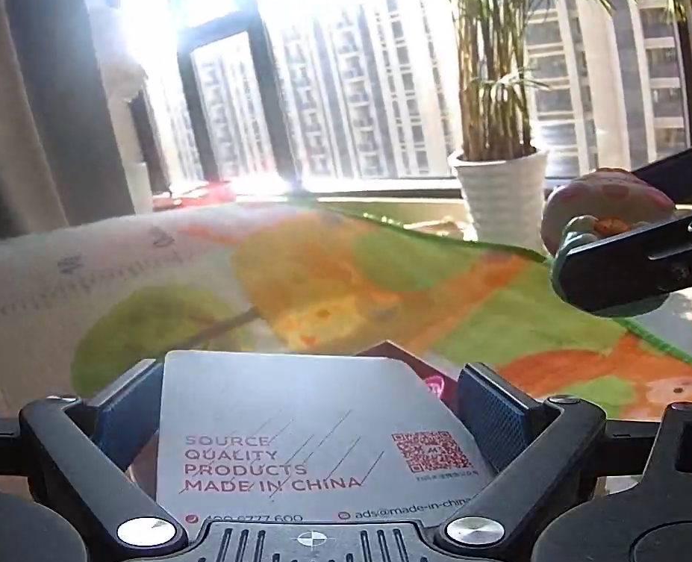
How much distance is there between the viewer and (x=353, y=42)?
2357 mm

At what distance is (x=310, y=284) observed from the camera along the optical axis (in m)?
0.56

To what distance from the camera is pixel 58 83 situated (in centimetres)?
90.4

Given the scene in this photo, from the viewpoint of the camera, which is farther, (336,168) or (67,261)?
(336,168)

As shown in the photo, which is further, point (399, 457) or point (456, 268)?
point (456, 268)

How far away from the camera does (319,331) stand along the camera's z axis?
52.5 centimetres

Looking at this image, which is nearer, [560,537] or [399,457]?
[560,537]

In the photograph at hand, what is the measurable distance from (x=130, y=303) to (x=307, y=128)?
2.41 meters

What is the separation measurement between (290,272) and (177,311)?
12.8 centimetres

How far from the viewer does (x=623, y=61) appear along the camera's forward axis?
1624 millimetres

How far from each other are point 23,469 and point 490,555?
0.241 feet

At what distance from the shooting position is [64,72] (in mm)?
918

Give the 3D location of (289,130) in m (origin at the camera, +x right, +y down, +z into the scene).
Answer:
(-0.288, -0.773, 2.785)

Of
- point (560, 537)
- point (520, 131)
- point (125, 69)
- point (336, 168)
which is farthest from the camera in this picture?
point (336, 168)

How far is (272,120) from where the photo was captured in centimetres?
277.5

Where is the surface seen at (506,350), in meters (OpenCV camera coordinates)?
(0.144, 0.063, 0.485)

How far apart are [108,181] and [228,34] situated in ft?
6.52

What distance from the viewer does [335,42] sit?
7.928ft

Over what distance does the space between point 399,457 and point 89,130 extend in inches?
41.78

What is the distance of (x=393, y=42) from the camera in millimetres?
2222

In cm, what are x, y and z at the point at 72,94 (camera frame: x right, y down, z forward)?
(-52.4, -35.3, 93.8)

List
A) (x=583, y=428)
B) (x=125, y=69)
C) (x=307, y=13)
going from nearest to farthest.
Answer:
(x=583, y=428) → (x=125, y=69) → (x=307, y=13)

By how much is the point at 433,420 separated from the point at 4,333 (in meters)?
0.42
